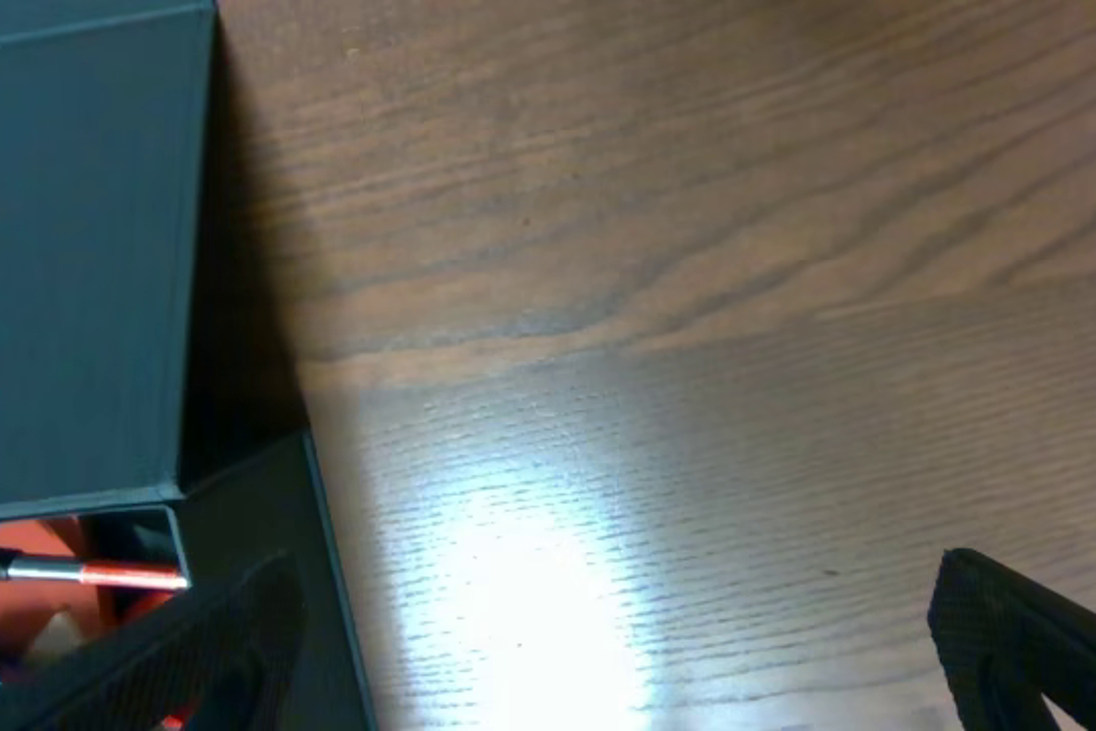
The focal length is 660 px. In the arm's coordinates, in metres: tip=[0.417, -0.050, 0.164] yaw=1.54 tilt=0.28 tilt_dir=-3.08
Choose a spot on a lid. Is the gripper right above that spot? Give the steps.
Lid: at (88, 68)
Spot straight below the gripper: (627, 384)
Error right in the picture: about -0.204 m
Error up in the picture: about 0.122 m
Picture right, in the arm's axes = (cos(yaw), sin(yaw)) = (cos(1.54), sin(1.54)) = (0.031, 1.000)
Picture up, in the arm's axes = (-sin(yaw), cos(yaw)) = (-1.000, 0.031)
Move = error right * picture right + error up * picture up = -0.204 * (0.031, 1.000) + 0.122 * (-1.000, 0.031) = (-0.128, -0.200) m
New position = tip + move = (0.417, -0.050) + (-0.128, -0.200) = (0.289, -0.250) m
Distance to move = sqrt((-0.128)^2 + (-0.200)^2) = 0.237 m
Lined up (within 0.02 m)? 0.237 >= 0.02, so no
